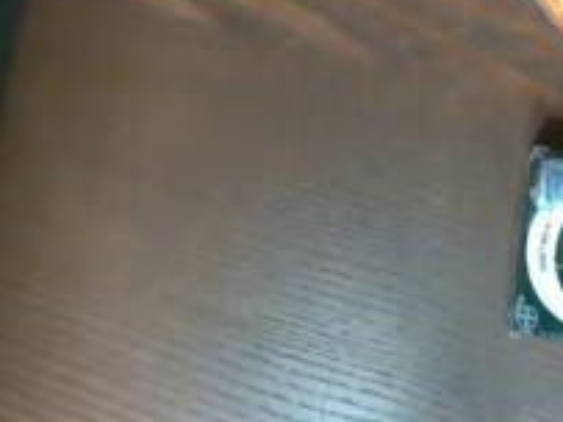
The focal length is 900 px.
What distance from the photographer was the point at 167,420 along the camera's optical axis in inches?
14.28

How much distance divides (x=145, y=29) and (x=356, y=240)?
4.41 inches

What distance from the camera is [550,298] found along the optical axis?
0.964 ft

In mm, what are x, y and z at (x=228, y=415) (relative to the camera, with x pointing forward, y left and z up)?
(356, 20, -80)

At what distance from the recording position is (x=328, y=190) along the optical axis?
0.335 metres

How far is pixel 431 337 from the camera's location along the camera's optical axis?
331 millimetres

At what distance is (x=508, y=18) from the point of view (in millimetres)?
311

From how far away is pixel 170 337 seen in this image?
0.358 metres

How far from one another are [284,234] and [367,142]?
47mm

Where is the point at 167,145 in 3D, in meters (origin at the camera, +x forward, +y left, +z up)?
(0.349, 0.042, 0.024)

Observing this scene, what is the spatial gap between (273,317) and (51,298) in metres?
0.092

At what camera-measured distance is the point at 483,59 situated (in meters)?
0.315

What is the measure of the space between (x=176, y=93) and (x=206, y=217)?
0.048 metres

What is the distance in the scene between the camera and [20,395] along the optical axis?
37.8cm

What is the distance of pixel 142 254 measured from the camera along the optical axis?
35.7 centimetres

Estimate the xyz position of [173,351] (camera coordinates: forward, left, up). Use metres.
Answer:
(0.359, 0.042, -0.055)

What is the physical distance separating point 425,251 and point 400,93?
58mm
